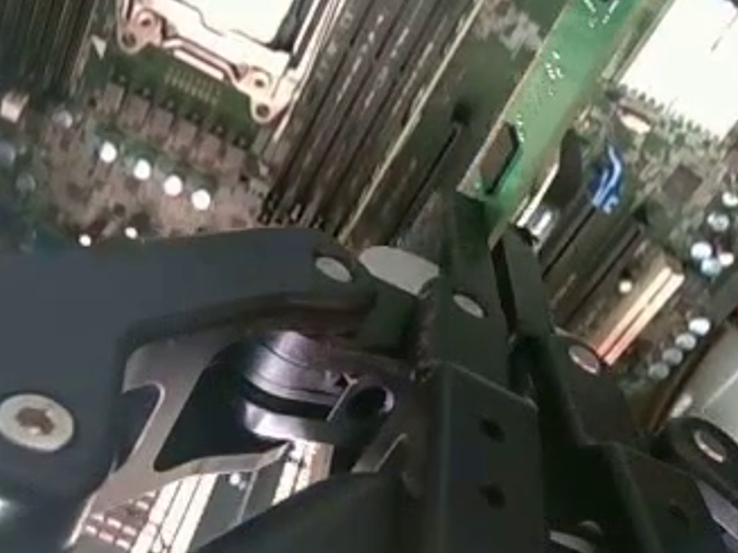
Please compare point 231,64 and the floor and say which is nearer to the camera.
I'd need a view that shows the floor, and this one doesn't.
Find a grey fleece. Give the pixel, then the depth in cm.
This photo doesn't show any grey fleece.
